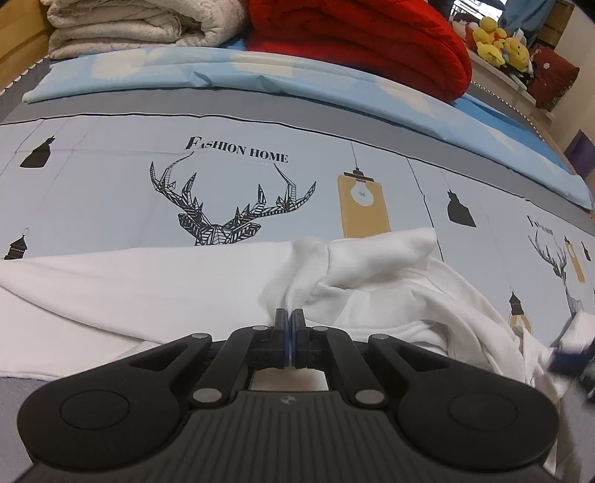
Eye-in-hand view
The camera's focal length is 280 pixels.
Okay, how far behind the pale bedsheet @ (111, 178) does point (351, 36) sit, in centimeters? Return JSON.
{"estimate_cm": 20.0}
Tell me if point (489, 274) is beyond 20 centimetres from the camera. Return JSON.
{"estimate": true}
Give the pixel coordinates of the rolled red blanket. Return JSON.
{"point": [364, 40]}
